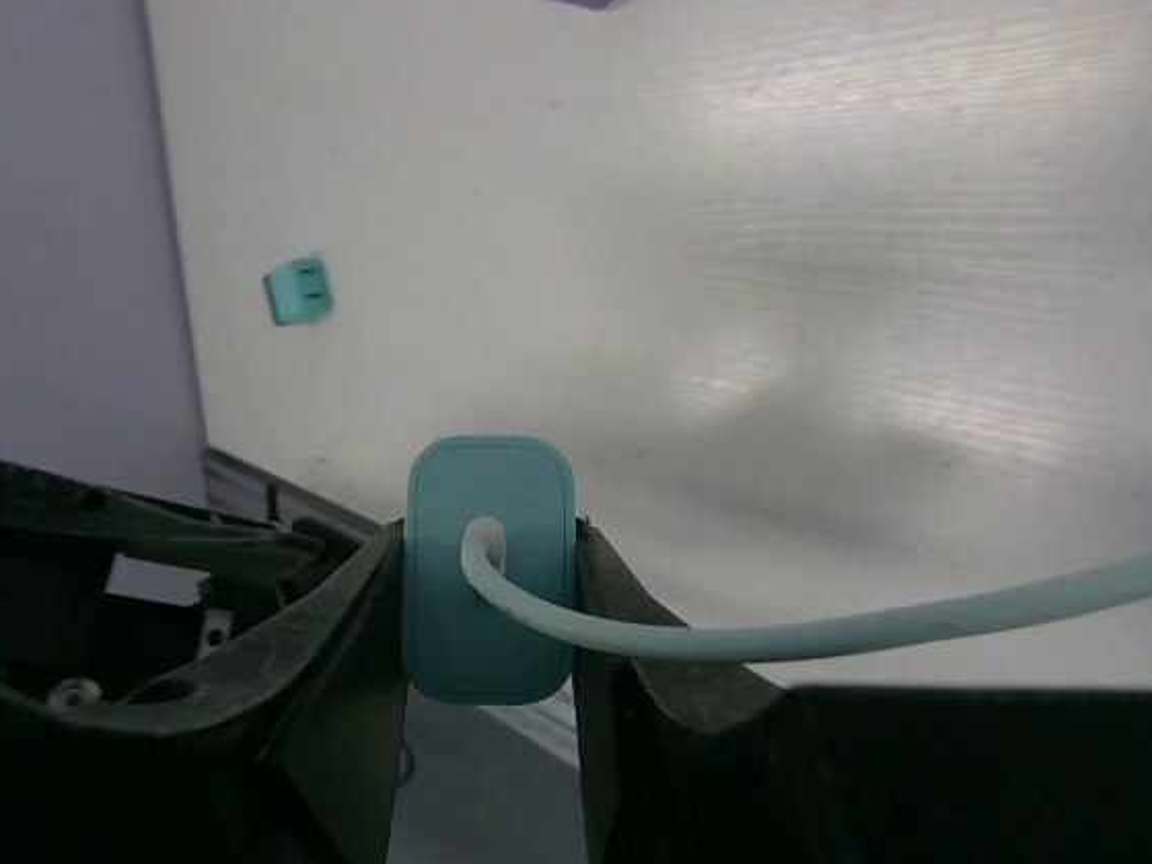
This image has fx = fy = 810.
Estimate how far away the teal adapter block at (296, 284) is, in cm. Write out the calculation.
Real size ≈ 4.4 cm
Edges: (292, 262), (305, 322)
Size in pixels = sqrt((305 - 292)^2 + (322 - 262)^2) = 61 px
Depth = focal length * real size / size in pixels = 810 * 4.4 / 61 = 58.4 cm
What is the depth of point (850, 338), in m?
0.318
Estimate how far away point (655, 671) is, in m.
0.073
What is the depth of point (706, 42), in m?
0.334
